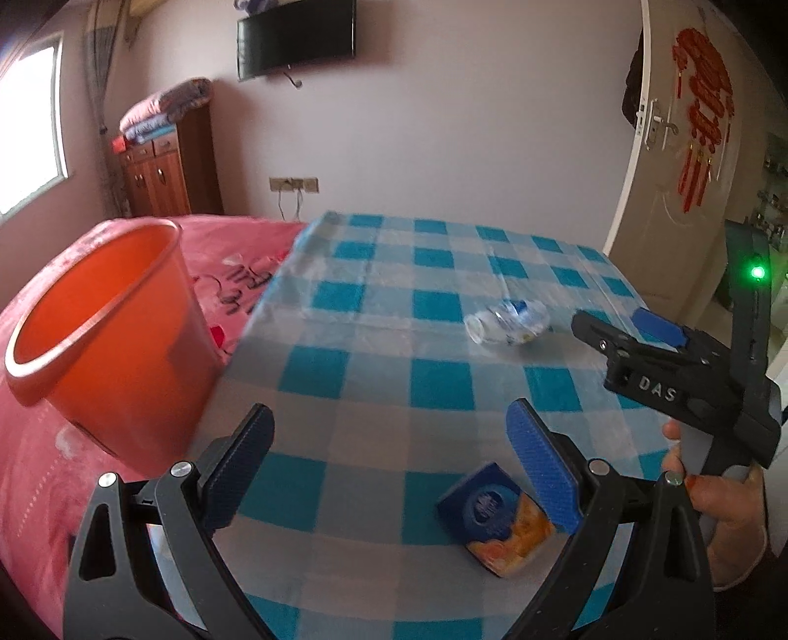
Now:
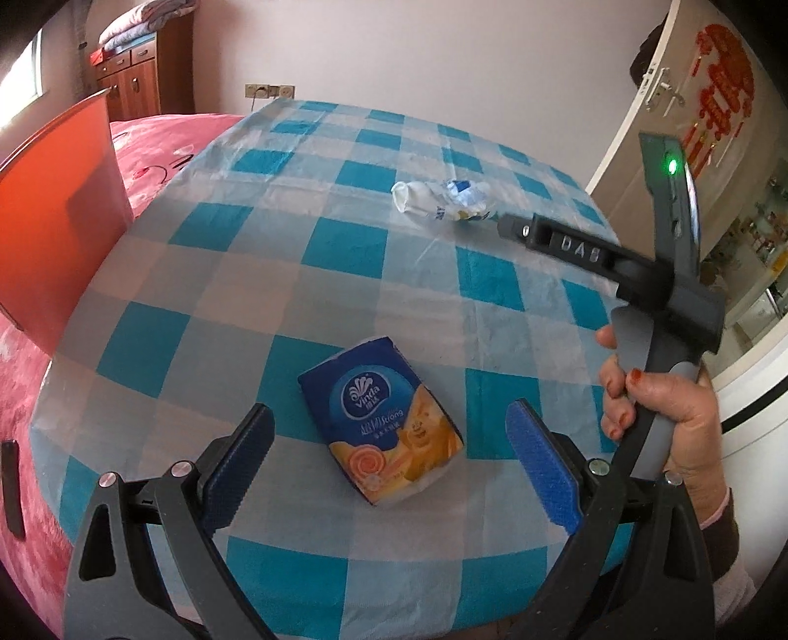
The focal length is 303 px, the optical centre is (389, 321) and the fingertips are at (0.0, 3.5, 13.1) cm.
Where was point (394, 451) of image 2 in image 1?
[510, 540]
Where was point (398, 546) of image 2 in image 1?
[518, 601]
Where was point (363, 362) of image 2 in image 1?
[481, 484]
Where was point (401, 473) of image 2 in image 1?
[516, 553]
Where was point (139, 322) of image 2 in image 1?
[279, 471]
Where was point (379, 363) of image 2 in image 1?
[492, 482]
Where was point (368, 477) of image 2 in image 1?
[495, 561]
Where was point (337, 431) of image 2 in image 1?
[470, 534]
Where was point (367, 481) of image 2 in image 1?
[495, 564]
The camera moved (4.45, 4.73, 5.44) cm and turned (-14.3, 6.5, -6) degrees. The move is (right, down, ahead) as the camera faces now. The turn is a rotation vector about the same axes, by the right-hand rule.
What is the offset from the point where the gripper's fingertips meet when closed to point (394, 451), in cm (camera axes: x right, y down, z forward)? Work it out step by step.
Same point in image 1: (510, 540)
Lens distortion: too large to triangulate
Depth by eye ≈ 13.1 cm
Right of the camera ≈ 0.2 cm
Down from the camera ≈ 6.0 cm
From the fingertips = (right, down, depth) − fingertips = (0.2, 6.0, 13.1) − (0.0, 3.5, 13.1) = (0.2, 2.5, 0.0) cm
Between the fingers? no
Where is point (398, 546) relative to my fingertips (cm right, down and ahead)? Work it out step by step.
Same point in image 1: (518, 601)
Lens distortion: too large to triangulate
Depth by eye ≈ 11.5 cm
Right of the camera ≈ 0.4 cm
Down from the camera ≈ 10.7 cm
From the fingertips = (right, down, depth) − fingertips = (0.4, 10.7, 11.5) − (0.0, 3.5, 13.1) = (0.4, 7.2, -1.6) cm
Between the fingers? no
